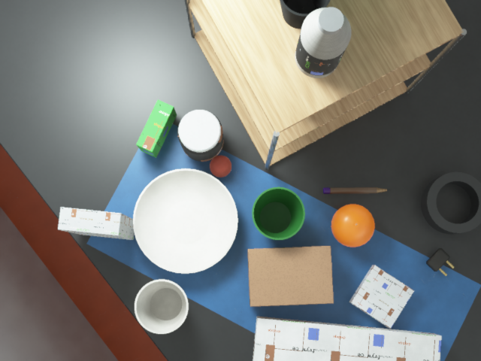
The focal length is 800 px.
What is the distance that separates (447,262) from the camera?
4.724ft

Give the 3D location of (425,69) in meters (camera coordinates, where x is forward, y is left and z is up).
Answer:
(1.321, -0.306, 0.183)

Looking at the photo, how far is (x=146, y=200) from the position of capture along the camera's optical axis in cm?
142.8

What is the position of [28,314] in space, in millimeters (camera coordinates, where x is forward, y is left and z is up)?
(1832, 487, -308)

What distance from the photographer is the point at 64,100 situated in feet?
4.857

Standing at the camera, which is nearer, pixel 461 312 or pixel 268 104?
pixel 268 104

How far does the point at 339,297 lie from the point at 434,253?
18.9cm

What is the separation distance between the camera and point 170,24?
149.7 centimetres

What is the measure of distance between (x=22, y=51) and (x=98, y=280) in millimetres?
1031

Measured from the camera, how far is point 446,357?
143.2cm

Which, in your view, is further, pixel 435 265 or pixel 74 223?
pixel 435 265

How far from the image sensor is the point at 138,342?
2.350m

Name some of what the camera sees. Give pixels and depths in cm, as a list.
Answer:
- box (381, 296): 141.4 cm
- ball (220, 166): 142.8 cm

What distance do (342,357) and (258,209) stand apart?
0.293 meters

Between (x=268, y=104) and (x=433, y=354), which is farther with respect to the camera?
(x=433, y=354)

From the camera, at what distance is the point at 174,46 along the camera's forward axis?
4.897 feet

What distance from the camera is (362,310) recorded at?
4.720 feet

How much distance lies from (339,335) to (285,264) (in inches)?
6.13
